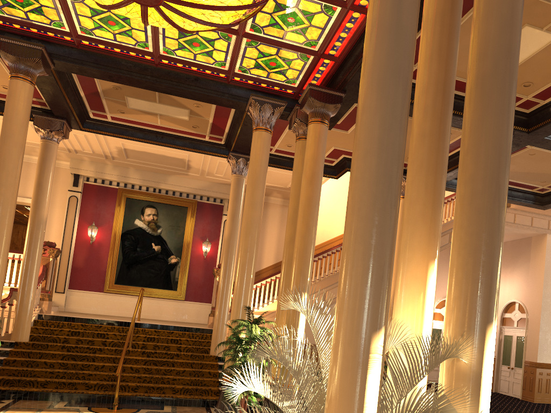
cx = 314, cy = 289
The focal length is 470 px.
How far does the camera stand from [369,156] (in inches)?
118

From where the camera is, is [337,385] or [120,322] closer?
[337,385]

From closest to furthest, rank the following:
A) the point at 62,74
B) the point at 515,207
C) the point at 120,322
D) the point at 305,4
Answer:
1. the point at 305,4
2. the point at 62,74
3. the point at 120,322
4. the point at 515,207

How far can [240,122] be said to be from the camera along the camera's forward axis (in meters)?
9.88

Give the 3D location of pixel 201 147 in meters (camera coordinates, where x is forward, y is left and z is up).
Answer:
(11.73, 2.83, 3.57)

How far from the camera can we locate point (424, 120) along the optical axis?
4073mm

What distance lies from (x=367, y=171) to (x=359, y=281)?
27.9 inches

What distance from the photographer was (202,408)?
9559 millimetres

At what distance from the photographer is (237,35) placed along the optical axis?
7.02 metres

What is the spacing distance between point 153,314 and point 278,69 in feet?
32.7

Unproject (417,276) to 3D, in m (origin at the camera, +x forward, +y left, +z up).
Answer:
(3.96, -0.89, 0.11)

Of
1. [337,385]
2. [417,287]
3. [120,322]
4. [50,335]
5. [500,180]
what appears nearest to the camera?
[337,385]

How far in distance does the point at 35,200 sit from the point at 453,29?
9553 millimetres

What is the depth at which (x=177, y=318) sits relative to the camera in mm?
15729

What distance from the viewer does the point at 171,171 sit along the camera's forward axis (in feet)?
49.4

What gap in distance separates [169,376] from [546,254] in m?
12.8

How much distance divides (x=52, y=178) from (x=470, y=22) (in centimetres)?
904

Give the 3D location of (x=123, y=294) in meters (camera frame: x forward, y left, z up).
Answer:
(15.29, 6.17, -0.17)

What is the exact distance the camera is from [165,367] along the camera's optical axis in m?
10.6

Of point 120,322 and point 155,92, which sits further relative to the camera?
point 120,322

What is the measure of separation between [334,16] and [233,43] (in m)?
1.77

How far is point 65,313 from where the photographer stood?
1280cm

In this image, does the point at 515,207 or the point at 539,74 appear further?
the point at 515,207
